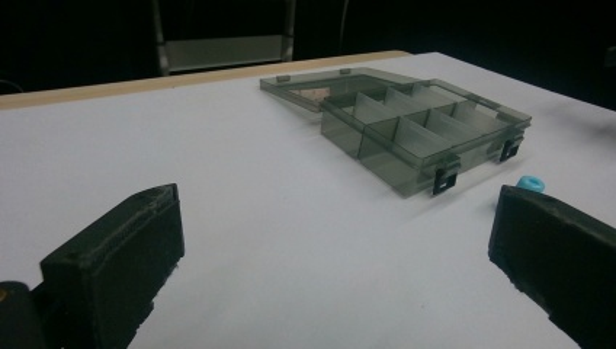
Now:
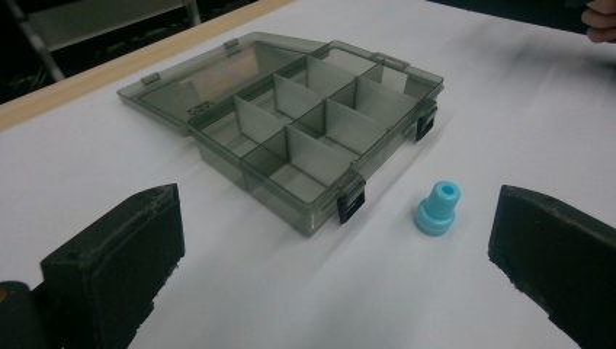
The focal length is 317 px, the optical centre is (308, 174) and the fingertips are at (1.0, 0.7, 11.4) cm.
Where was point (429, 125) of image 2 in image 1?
[513, 152]
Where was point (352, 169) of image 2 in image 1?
[452, 151]
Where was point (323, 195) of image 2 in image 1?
[431, 157]
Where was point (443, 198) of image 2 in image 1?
[530, 185]
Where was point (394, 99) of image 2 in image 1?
[487, 120]
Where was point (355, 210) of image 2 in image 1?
[445, 189]
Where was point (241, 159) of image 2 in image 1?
[367, 125]
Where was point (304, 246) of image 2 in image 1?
[400, 203]
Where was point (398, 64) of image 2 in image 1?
[490, 104]
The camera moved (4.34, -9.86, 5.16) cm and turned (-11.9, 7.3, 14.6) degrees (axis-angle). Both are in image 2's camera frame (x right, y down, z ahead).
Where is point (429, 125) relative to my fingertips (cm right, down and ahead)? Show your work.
Same point in image 1: (513, 152)
Lens distortion: small
Corrected for the turn = (513, 152) rotated by (11.9, -7.3, -14.6) degrees = (449, 42)
Shift in y = 42 - 125 = -83 px
Pixels from centre = 42 - 174 = -132 px
Depth = (focal length * move down - pixels from centre * move ahead) / shift = (317 * (-9.86) - (-132) * 5.16) / (-83) = (-3125.62 - (-681.12)) / (-83) = -2444.5 / (-83) = 29.5 cm
Right of the camera = (x - centre x) * depth / focal length = (429 - 308) * 29.5 / 317 = 11.3 cm
Down from the camera = (y - centre y) * depth / focal length = (125 - 174) * 29.5 / 317 = -4.6 cm
From the fingertips = (right, down, depth) - fingertips = (11.3, -4.6, 29.5) - (1.0, 0.7, 11.4) = (10.3, -5.3, 18.1) cm
Would the fingertips close on that exact spot? no
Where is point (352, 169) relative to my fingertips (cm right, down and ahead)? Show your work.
Same point in image 1: (452, 151)
Lens distortion: small
Corrected for the turn = (452, 151) rotated by (11.9, -7.3, -14.6) degrees = (393, 55)
Shift in y = 55 - 169 = -114 px
Pixels from centre = 55 - 174 = -119 px
Depth = (focal length * move down - pixels from centre * move ahead) / shift = (317 * (-9.86) - (-119) * 5.16) / (-114) = (-3125.62 - (-614.04)) / (-114) = -2511.58 / (-114) = 22.0 cm
Right of the camera = (x - centre x) * depth / focal length = (352 - 308) * 22.0 / 317 = 3.1 cm
Down from the camera = (y - centre y) * depth / focal length = (169 - 174) * 22.0 / 317 = -0.3 cm
From the fingertips = (right, down, depth) - fingertips = (3.1, -0.3, 22.0) - (1.0, 0.7, 11.4) = (2.1, -1.0, 10.6) cm
Would the fingertips close on that exact spot? no
